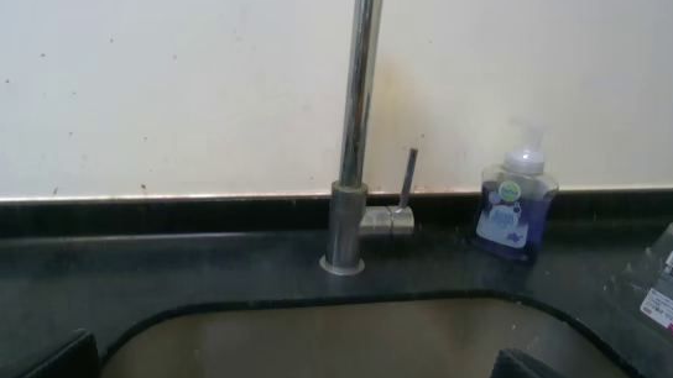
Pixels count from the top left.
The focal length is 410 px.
<question>After rotating the frame by 180°, which direction from the faucet, right or left, would you look to find the soap bottle at <520, 189>?
A: left B: right</question>
<answer>A</answer>
<question>Suppose this photo were printed on window glass so it reads correctly from indoors. Seen from indoors, is the faucet to the right or left of the soap bottle at <520, 189>?
A: right B: left</question>
<answer>B</answer>
